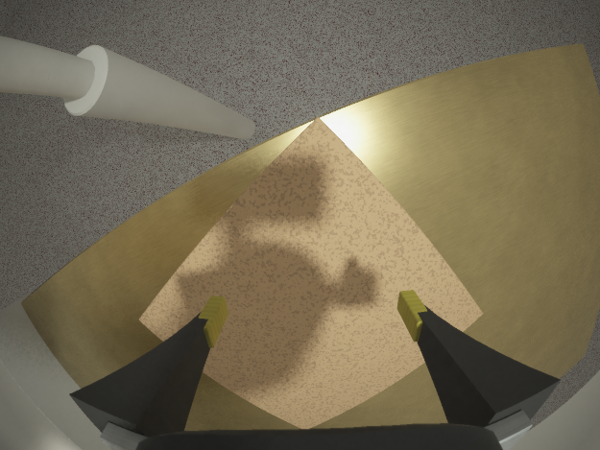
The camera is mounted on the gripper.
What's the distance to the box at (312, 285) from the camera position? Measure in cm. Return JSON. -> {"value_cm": 19.2}
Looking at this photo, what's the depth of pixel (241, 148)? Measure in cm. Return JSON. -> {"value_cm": 103.4}
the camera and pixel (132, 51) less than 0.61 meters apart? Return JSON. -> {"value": false}
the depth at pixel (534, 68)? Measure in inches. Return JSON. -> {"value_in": 7.4}
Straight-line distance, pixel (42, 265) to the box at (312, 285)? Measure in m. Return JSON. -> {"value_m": 2.291}
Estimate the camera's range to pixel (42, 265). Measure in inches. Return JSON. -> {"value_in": 50.5}
